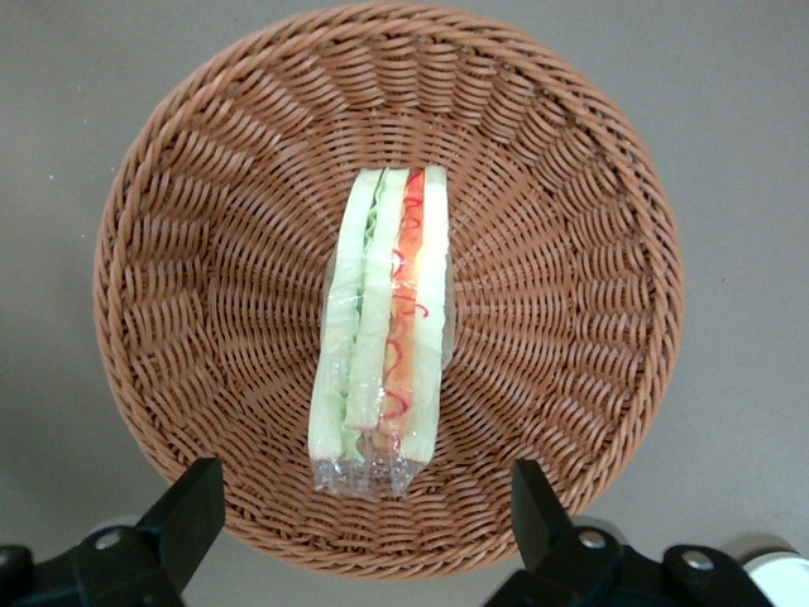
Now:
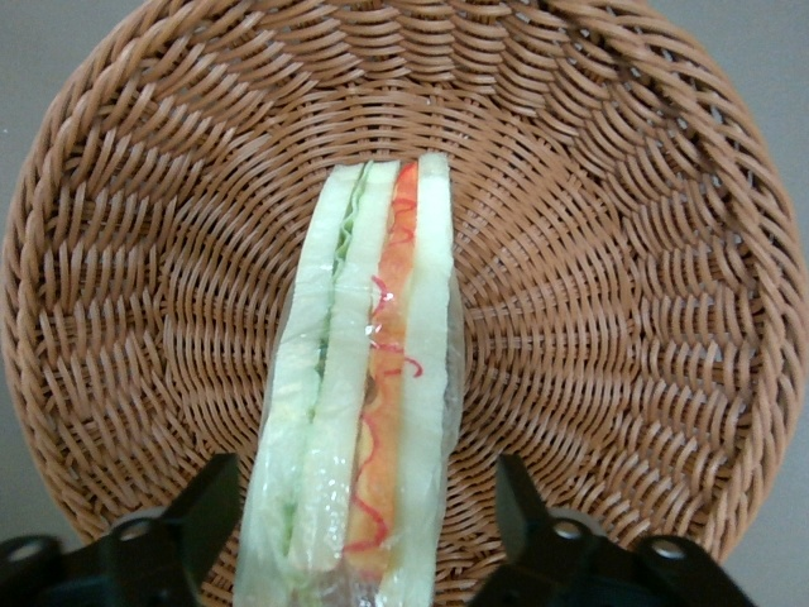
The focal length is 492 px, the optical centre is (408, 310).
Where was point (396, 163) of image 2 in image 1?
[406, 171]
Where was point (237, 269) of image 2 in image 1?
[274, 243]
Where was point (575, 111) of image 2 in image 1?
[537, 143]
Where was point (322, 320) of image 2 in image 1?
[359, 277]
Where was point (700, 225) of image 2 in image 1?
[618, 230]
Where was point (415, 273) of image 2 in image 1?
[424, 249]
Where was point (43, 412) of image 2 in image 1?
[122, 344]
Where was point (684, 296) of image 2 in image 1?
[606, 280]
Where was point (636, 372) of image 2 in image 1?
[572, 337]
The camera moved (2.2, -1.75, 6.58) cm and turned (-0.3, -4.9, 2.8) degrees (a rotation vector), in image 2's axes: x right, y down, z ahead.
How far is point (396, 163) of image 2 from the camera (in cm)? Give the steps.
Same point in image 1: (406, 171)
Lens distortion: small
With the camera's turn undone = (406, 171) rotated by (0.3, 4.9, -2.8) degrees = (441, 167)
Parallax in x = 441 - 396 = 45 px
Pixels from centre = 441 - 408 = 33 px
Depth = (focal length * move right - pixels from centre * move ahead) / parallax = (492 * 2.2 - 33 * 6.58) / 45 = (1082.4 - 217.14) / 45 = 865.26 / 45 = 19.2 cm
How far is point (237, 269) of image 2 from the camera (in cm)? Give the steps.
Same point in image 1: (274, 243)
Lens distortion: small
With the camera's turn undone = (274, 243) rotated by (0.3, 4.9, -2.8) degrees = (315, 247)
Parallax in x = 315 - 237 = 78 px
Pixels from centre = 315 - 408 = -93 px
Depth = (focal length * move right - pixels from centre * move ahead) / parallax = (492 * 2.2 - (-93) * 6.58) / 78 = (1082.4 - (-611.94)) / 78 = 1694.34 / 78 = 21.7 cm
